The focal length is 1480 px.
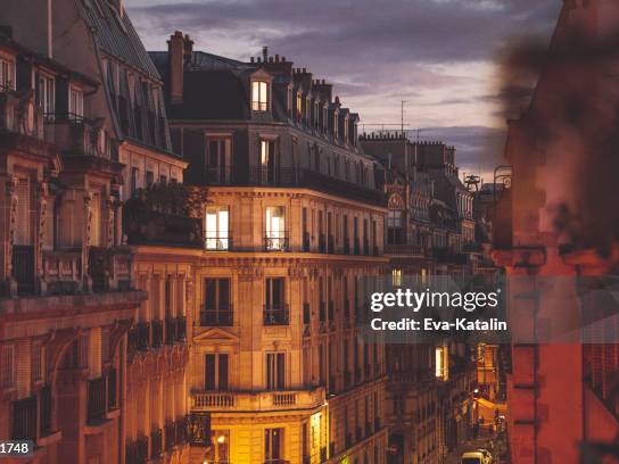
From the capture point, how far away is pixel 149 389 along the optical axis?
134 feet

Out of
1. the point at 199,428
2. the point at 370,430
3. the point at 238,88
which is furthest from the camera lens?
the point at 370,430

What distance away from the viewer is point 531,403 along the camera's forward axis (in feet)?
110

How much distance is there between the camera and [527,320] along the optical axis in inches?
1332

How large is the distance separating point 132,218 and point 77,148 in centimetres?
955

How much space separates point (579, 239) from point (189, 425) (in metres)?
38.4

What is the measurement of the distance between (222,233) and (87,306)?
30.0 metres

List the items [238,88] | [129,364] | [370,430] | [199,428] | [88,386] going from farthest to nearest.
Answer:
1. [370,430]
2. [238,88]
3. [199,428]
4. [129,364]
5. [88,386]

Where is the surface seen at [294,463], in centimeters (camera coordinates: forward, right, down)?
(5909, -61, 926)

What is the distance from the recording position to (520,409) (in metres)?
33.4

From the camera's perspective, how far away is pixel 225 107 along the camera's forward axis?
5978 cm

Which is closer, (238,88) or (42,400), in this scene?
(42,400)

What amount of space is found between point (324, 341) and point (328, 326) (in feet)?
3.21

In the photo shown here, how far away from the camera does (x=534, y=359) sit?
3343 cm

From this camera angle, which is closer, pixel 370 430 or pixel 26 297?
pixel 26 297

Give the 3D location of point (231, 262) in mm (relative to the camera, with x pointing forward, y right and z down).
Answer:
(58847, -3107, 1202)

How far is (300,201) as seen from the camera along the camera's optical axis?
61343 mm

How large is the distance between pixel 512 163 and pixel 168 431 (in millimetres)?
21460

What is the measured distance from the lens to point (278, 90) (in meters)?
62.7

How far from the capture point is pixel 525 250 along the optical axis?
106 ft

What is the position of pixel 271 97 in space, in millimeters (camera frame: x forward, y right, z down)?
(61050, -1576, -5574)

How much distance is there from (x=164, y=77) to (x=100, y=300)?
1205 inches

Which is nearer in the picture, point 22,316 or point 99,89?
point 22,316
